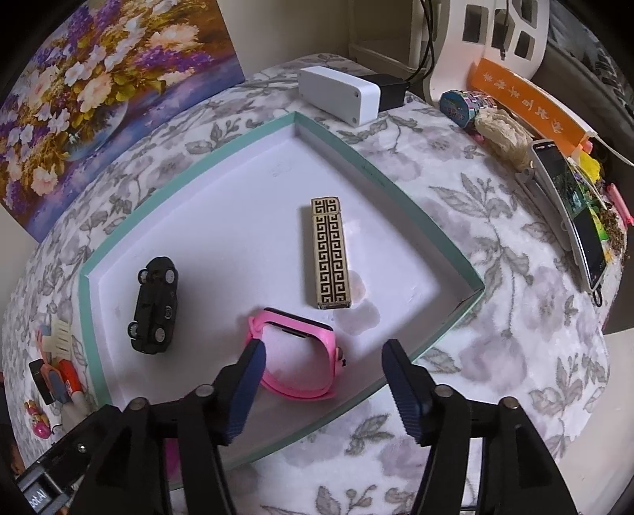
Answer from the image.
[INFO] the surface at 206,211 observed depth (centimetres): 20
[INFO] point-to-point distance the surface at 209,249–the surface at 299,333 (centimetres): 10
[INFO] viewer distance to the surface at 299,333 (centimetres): 15
